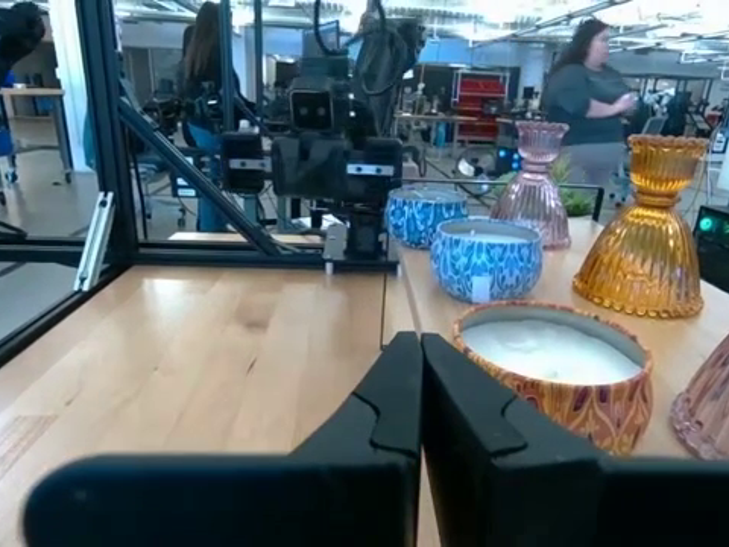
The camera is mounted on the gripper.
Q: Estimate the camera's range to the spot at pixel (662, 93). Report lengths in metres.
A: 4.226 m
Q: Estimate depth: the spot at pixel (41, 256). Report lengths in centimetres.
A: 74.0 cm
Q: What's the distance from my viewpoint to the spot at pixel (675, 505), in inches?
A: 1.3 in
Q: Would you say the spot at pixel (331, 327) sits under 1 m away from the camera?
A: Yes
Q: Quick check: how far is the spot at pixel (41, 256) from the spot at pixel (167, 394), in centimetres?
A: 45.4 cm
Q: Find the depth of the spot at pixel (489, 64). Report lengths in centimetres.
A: 429.2 cm
